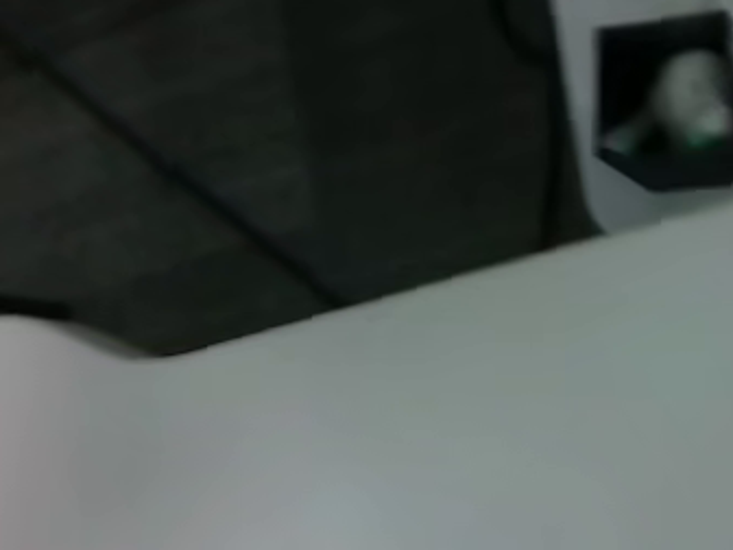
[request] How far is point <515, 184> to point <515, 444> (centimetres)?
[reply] 93.3
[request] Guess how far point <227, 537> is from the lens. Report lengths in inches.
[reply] 12.7
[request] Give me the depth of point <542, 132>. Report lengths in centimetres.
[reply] 119.9
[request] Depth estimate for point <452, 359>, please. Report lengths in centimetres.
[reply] 29.7
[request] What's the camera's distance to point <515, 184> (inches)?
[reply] 47.5
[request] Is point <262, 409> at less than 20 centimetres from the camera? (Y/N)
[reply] N
